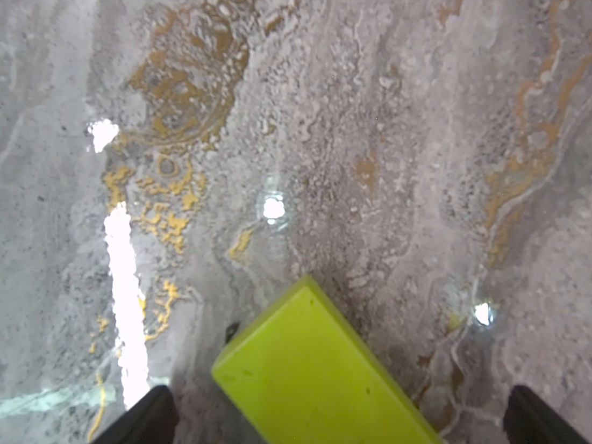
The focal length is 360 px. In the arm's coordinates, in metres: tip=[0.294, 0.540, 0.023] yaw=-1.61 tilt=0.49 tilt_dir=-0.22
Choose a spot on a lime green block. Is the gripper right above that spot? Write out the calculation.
Lime green block: pixel (298, 370)
Going straight down, the gripper lands at: (338, 408)
Gap right in the picture ≈ -0.011 m
Gap up in the picture ≈ 0.014 m
Picture right, in the arm's axes = (cos(yaw), sin(yaw)) = (cos(-1.61), sin(-1.61)) = (-0.039, -0.999)
Picture up, in the arm's axes = (-sin(yaw), cos(yaw)) = (0.999, -0.039)
Move = gap right × picture right + gap up × picture up = -0.011 × (-0.039, -0.999) + 0.014 × (0.999, -0.039) = (0.014, 0.010) m
New position = tip + move = (0.294, 0.540) + (0.014, 0.010) = (0.308, 0.550) m
Distance to move = √(0.014² + 0.010²) = 0.017 m
Lined up (within 0.02 m)? 0.017 < 0.02, so yes
